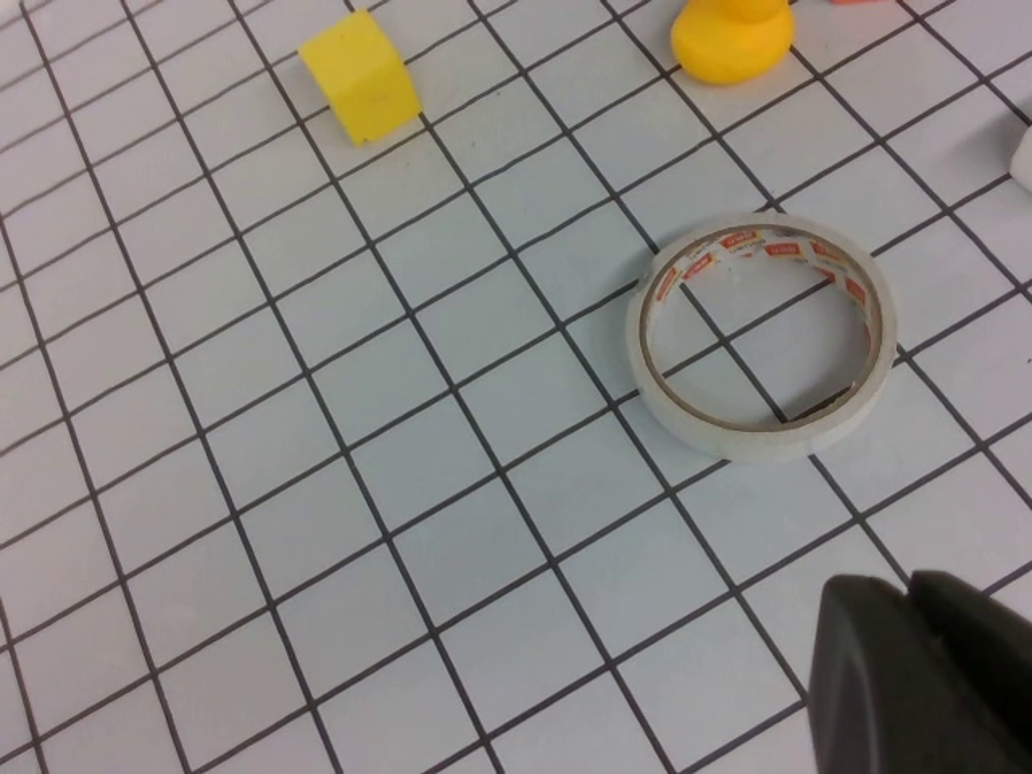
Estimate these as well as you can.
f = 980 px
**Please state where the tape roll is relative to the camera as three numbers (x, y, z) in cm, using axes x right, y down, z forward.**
(9.5, -5.8, 35.7)

